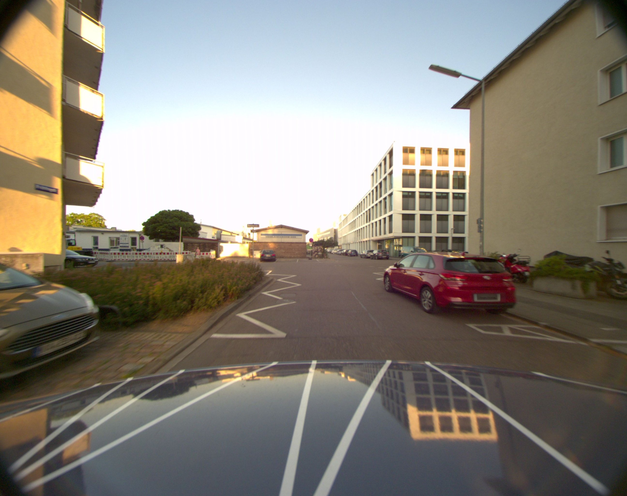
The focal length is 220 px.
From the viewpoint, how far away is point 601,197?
8.75 m

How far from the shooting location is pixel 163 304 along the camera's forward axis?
14.3ft

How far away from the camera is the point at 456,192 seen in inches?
1331

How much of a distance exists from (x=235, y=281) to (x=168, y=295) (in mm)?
2410

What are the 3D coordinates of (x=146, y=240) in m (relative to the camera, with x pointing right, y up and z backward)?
(-27.42, 1.61, -35.90)

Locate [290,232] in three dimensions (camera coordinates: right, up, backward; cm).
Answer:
(-357, 255, -3220)

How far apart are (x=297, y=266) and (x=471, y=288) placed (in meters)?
15.6

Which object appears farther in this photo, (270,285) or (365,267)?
(365,267)

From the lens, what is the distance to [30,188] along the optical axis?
6.92 meters

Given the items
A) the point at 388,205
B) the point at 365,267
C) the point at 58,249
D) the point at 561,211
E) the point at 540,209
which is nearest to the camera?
the point at 58,249

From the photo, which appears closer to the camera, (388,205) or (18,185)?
(18,185)

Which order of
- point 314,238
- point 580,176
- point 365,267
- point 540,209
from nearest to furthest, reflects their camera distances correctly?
point 580,176 → point 540,209 → point 365,267 → point 314,238

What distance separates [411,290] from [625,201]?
374 inches

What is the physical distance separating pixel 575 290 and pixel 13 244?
16312 mm

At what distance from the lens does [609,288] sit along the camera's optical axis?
19.9ft

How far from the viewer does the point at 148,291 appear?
15.5 ft

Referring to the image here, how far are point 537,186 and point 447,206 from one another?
81.4 feet

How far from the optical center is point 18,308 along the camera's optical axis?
270 cm

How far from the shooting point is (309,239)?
29.1m

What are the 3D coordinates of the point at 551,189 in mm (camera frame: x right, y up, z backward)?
(11284, 2913, -10477)

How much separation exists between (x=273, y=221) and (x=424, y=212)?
23.7m

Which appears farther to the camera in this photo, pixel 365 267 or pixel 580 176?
pixel 365 267

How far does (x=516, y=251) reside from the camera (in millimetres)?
12139
